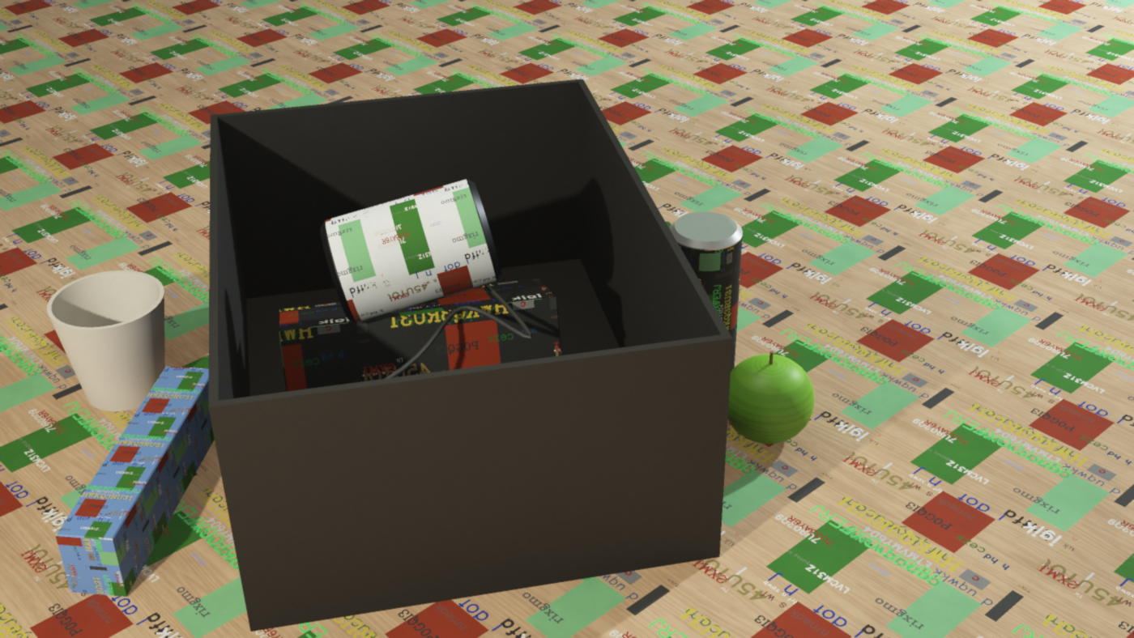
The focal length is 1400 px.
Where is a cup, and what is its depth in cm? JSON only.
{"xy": [115, 350], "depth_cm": 101.5}
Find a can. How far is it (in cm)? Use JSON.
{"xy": [410, 251], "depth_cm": 92.9}
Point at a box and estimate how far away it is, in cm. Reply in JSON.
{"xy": [138, 486], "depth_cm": 90.1}
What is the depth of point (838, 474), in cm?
97.7
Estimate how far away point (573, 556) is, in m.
0.880
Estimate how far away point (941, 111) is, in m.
1.493
